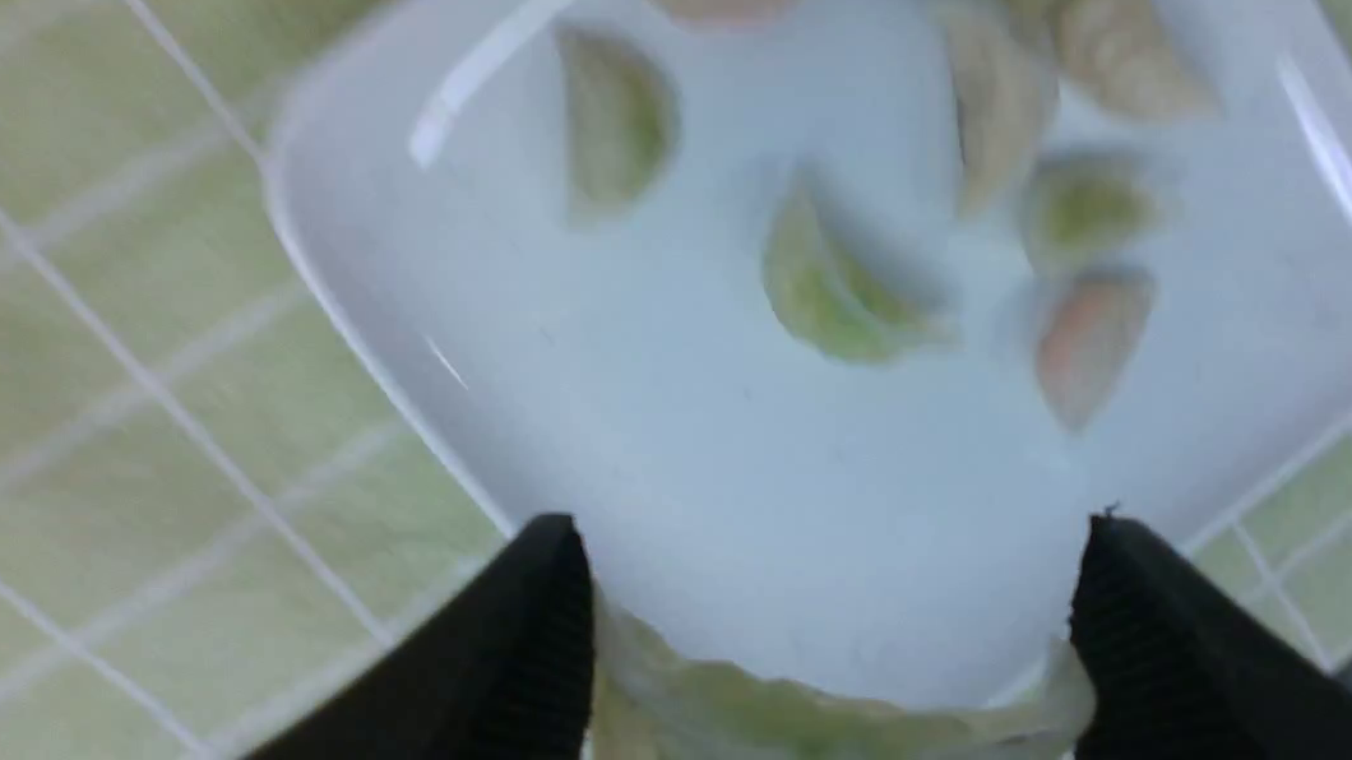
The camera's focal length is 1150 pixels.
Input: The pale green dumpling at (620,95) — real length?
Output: 0.039 meters.
